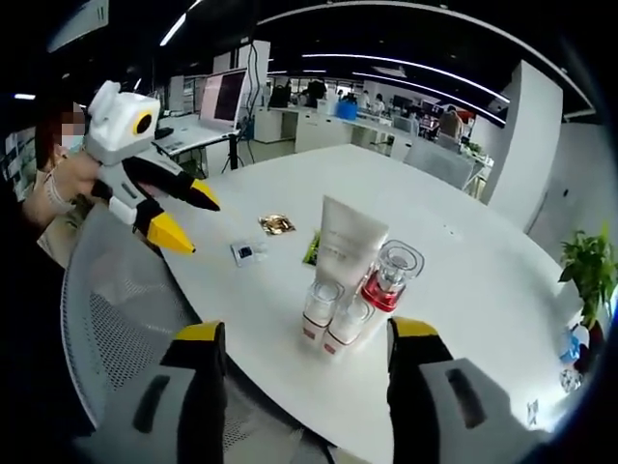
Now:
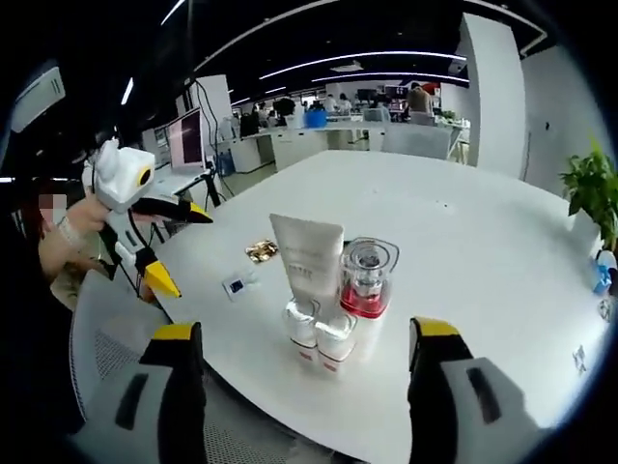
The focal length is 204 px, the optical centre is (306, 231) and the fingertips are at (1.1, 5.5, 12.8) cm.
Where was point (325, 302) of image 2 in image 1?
[348, 287]
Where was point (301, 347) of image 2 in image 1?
[311, 324]
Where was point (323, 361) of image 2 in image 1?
[325, 341]
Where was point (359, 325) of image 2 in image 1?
[375, 314]
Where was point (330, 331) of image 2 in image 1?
[348, 314]
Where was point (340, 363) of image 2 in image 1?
[344, 347]
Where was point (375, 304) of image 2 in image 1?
[390, 300]
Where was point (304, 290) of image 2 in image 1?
[331, 272]
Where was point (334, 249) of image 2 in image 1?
[374, 243]
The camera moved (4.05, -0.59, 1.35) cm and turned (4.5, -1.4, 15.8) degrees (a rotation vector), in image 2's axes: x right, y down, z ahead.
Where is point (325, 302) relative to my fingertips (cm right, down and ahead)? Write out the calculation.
In image 1: (348, 287)
Lens distortion: small
With the camera's turn undone = (348, 287) rotated by (-4.5, 1.4, -15.8) degrees = (371, 290)
Parallax in x = 371 − 325 = 46 px
Pixels from centre = 371 − 306 = 65 px
Depth = (focal length × move right − pixels from centre × move ahead) ÷ parallax = (204 × 4.05 − 65 × 1.35) ÷ 46 = (826.2 − 87.75) ÷ 46 = 738.45 ÷ 46 = 16.1 cm
Right of the camera ≈ 1.6 cm
Down from the camera ≈ 5.8 cm
Offset = (right, down, depth) − fingertips = (1.6, 5.8, 16.1) − (1.1, 5.5, 12.8) = (0.5, 0.3, 3.3) cm
Between the fingers? no
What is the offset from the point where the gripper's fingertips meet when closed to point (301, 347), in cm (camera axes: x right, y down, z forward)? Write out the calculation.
In image 1: (311, 324)
Lens distortion: noticeable, but triangulation still works here
With the camera's turn undone = (311, 324) rotated by (-4.5, 1.4, -15.8) degrees = (345, 338)
Parallax in x = 345 − 301 = 44 px
Pixels from centre = 345 − 306 = 39 px
Depth = (focal length × move right − pixels from centre × move ahead) ÷ parallax = (204 × 4.05 − 39 × 1.35) ÷ 44 = (826.2 − 52.65) ÷ 44 = 773.55 ÷ 44 = 17.6 cm
Right of the camera ≈ -0.5 cm
Down from the camera ≈ 11.3 cm
Offset = (right, down, depth) − fingertips = (-0.5, 11.3, 17.6) − (1.1, 5.5, 12.8) = (-1.6, 5.8, 4.8) cm
Between the fingers? no
